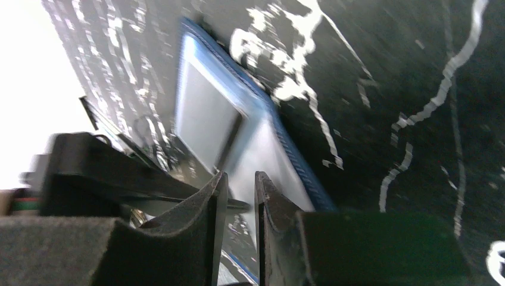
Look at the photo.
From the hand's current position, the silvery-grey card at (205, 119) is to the left.
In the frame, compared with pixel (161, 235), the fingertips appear higher.
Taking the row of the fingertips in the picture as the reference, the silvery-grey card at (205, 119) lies above it.
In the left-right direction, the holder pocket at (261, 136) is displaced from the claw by 0.014 meters to the right.
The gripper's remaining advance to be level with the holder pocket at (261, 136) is 0.027 meters.
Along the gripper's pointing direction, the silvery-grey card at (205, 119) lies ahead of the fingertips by 0.066 meters.
